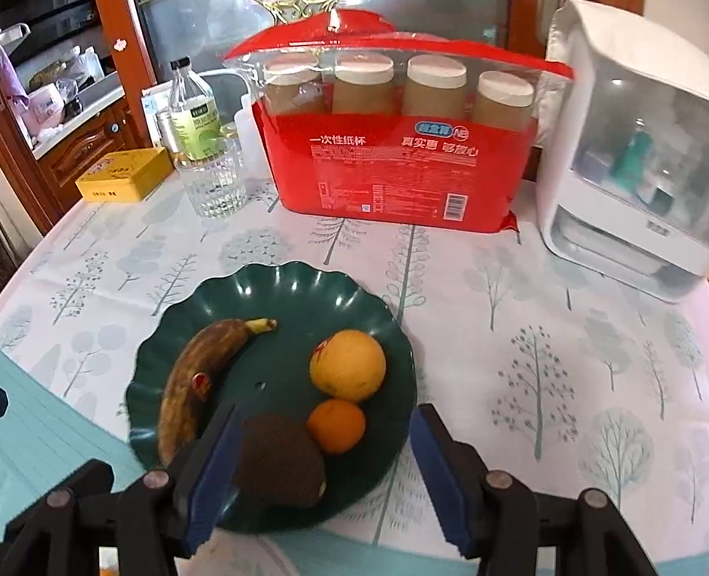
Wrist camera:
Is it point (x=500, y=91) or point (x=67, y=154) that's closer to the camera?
point (x=500, y=91)
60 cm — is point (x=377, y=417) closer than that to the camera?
yes
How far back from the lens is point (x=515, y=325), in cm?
31.6 cm
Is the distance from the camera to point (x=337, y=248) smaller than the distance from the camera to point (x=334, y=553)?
no
